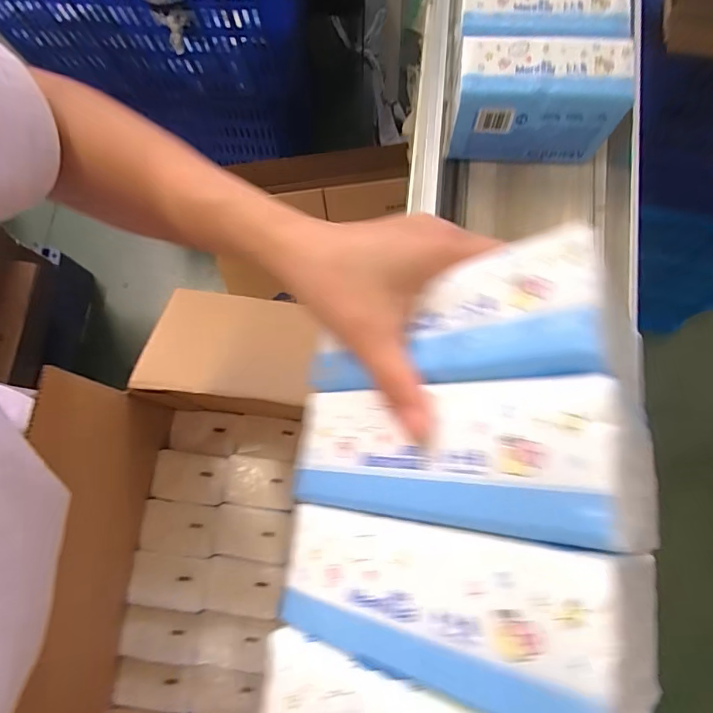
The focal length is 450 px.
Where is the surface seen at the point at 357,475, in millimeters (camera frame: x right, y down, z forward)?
(0, 53, 202)

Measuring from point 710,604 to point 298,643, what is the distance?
4.792ft

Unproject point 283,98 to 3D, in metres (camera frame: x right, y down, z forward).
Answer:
(-0.173, -0.610, 1.068)

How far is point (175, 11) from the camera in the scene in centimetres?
82.1

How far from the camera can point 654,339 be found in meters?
1.402

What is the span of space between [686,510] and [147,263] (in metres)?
1.751

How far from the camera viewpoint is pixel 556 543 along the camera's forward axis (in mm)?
154

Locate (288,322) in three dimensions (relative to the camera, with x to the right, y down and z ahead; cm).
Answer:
(-7.7, -3.9, 51.3)

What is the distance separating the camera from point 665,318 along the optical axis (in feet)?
3.761

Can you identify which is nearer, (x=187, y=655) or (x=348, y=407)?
(x=348, y=407)

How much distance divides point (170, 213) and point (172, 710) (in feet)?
1.823

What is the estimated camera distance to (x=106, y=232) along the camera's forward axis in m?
1.276

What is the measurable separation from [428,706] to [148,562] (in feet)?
1.503

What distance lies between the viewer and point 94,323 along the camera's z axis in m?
1.409

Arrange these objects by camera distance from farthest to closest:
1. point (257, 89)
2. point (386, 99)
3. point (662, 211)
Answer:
point (386, 99), point (257, 89), point (662, 211)

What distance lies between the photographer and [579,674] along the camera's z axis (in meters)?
0.137

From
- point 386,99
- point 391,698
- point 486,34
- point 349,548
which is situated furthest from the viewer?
point 386,99

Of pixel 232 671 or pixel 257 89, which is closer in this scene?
pixel 232 671

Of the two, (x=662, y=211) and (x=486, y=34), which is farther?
(x=662, y=211)

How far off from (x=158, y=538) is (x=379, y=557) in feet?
1.431

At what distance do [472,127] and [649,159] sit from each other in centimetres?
49.7

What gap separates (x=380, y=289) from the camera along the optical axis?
8.06 inches

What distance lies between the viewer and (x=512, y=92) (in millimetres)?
366
